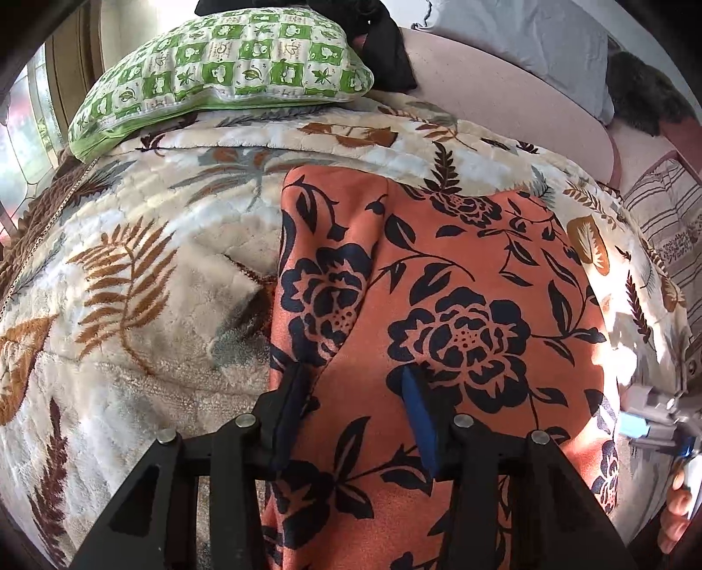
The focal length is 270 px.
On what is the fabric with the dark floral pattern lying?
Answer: On a leaf-patterned blanket
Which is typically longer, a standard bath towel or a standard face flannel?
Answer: A standard bath towel
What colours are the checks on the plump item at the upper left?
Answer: The checks are green and white.
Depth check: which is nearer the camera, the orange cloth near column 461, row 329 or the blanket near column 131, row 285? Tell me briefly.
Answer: The orange cloth.
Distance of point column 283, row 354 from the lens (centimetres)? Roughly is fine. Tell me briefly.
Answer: Around 11 cm.
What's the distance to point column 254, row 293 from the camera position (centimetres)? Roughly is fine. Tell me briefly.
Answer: 17 cm.
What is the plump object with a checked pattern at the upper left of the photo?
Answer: A pillow
